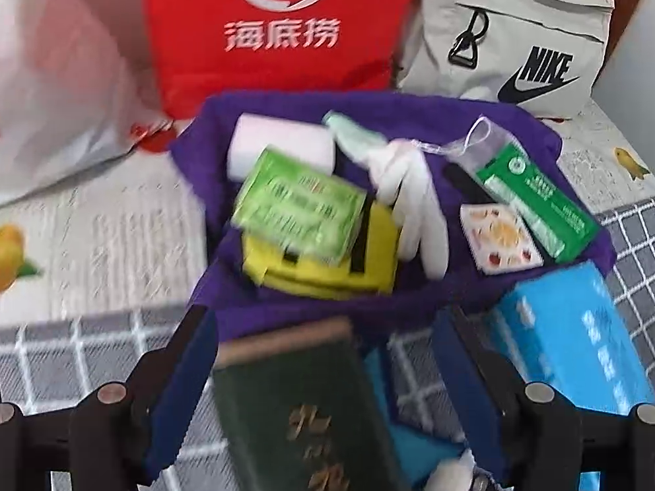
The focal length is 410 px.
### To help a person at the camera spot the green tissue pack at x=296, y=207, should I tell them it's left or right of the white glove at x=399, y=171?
Left.

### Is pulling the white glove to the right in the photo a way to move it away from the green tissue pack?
Yes.

